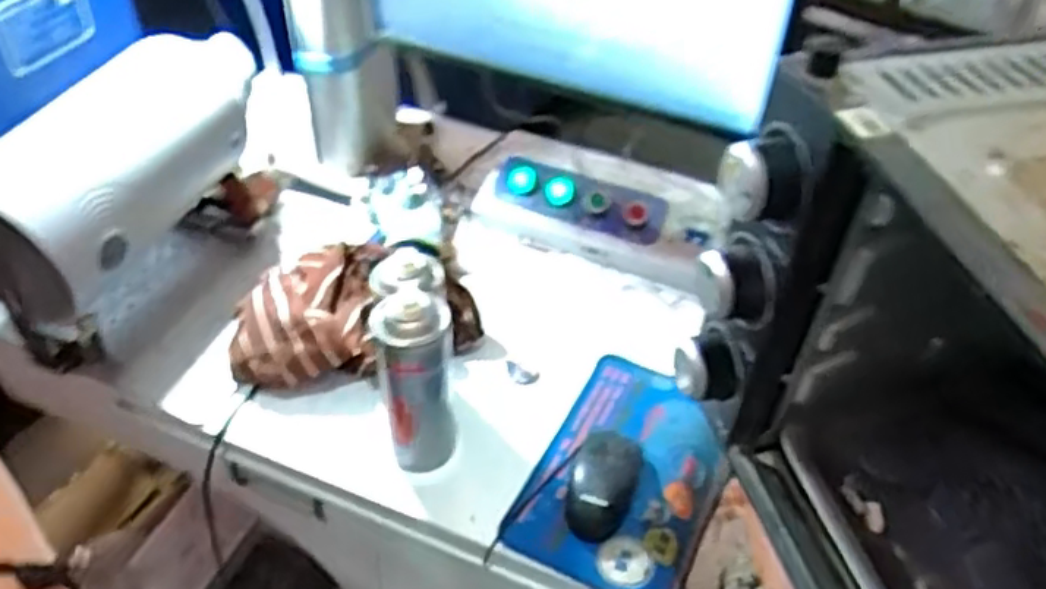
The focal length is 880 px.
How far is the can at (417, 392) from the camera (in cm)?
80.7
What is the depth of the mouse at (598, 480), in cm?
83.1
